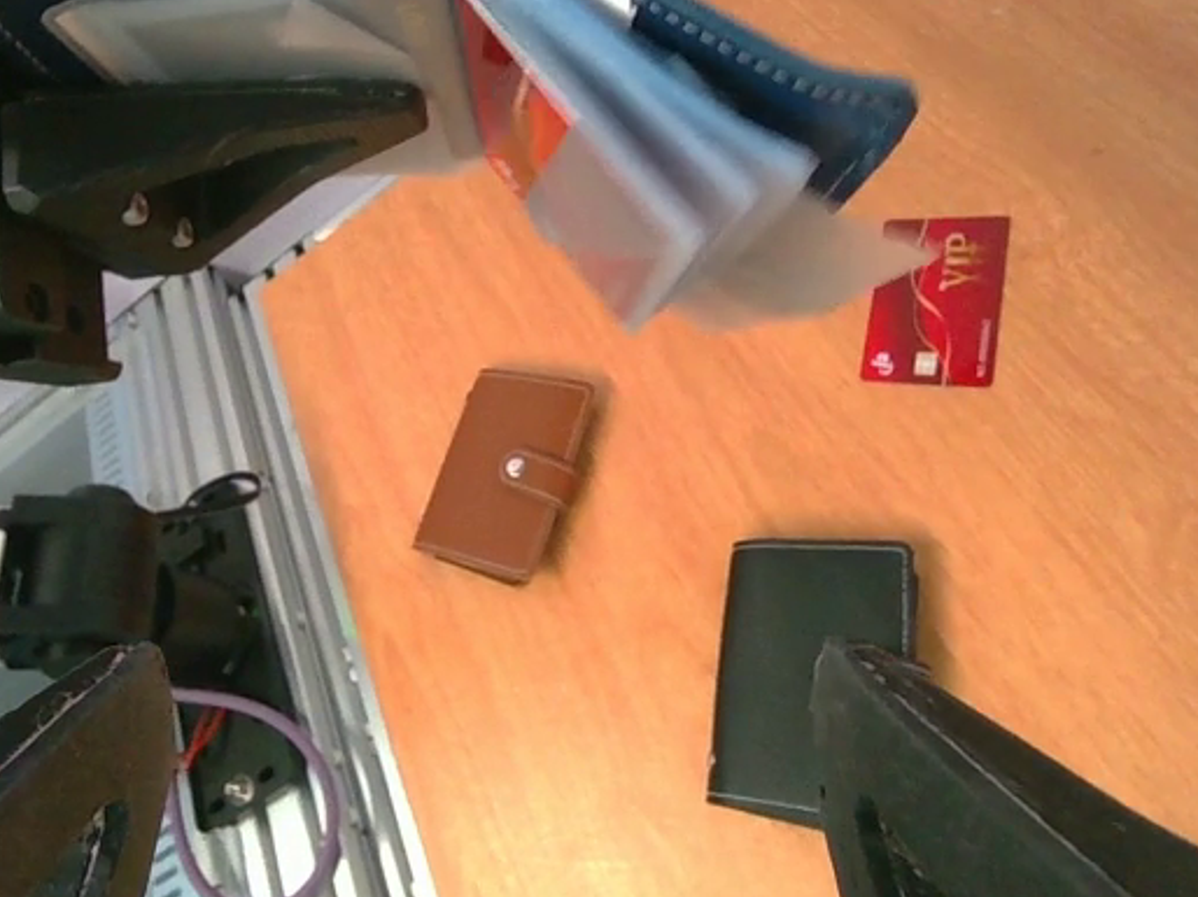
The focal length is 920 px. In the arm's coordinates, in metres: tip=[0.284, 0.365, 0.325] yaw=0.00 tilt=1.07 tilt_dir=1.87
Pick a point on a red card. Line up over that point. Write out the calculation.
Red card: pixel (935, 320)
Where the gripper would land: (899, 855)
Offset right in the picture ≈ 0.061 m
Offset up in the picture ≈ 0.209 m
Picture right, in the arm's axes = (cos(yaw), sin(yaw)) = (cos(0.00), sin(0.00)) = (1.000, 0.000)
Picture up, in the arm's axes = (-sin(yaw), cos(yaw)) = (0.000, 1.000)
Move = offset right × picture right + offset up × picture up = 0.061 × (1.000, 0.000) + 0.209 × (0.000, 1.000) = (0.061, 0.209) m
Goal = tip + move = (0.284, 0.365) + (0.061, 0.209) = (0.345, 0.574) m
Distance to move = √(0.061² + 0.209²) = 0.218 m
Already lined up (within 0.02 m)? 0.218 ≥ 0.02, so no
